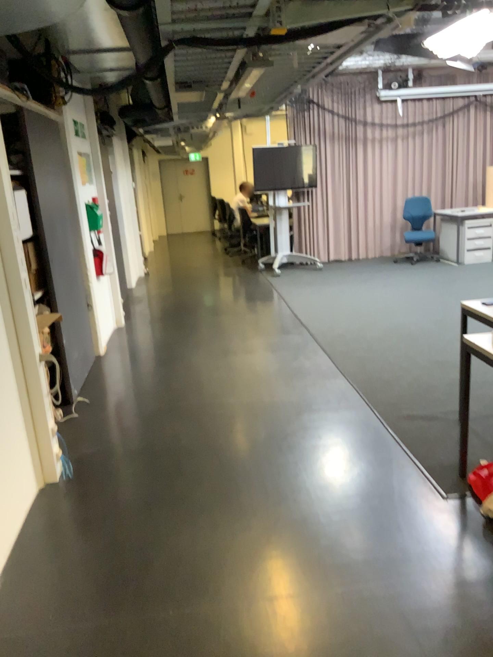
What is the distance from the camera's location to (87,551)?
242 cm

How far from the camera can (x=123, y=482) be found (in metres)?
2.96

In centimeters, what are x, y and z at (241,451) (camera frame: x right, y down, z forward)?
(-2, 76, 320)

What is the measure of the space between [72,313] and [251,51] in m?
2.42

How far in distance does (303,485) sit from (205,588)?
32.5 inches

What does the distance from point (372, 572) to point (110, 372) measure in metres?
3.04

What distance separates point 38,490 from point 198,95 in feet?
9.02

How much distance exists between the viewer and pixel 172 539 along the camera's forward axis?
8.09ft

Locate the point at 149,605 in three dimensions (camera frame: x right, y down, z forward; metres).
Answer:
(-0.37, 1.08, 2.09)

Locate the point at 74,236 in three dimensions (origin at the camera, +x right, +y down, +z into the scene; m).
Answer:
(-1.35, -0.67, 4.36)

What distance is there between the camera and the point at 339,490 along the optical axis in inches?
108

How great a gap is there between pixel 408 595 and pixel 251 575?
1.98 ft

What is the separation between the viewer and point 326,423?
137 inches

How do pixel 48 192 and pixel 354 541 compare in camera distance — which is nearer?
pixel 354 541

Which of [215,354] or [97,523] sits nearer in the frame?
[97,523]

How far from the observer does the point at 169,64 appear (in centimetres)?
279

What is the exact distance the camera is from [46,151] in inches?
159

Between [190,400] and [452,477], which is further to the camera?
[190,400]

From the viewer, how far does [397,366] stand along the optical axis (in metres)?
4.32

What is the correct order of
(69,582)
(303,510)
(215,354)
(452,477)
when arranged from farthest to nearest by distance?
(215,354), (452,477), (303,510), (69,582)

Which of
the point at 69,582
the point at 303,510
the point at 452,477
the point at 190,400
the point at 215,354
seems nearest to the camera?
the point at 69,582

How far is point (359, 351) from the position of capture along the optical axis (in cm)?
477

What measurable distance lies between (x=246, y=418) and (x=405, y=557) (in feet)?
5.13
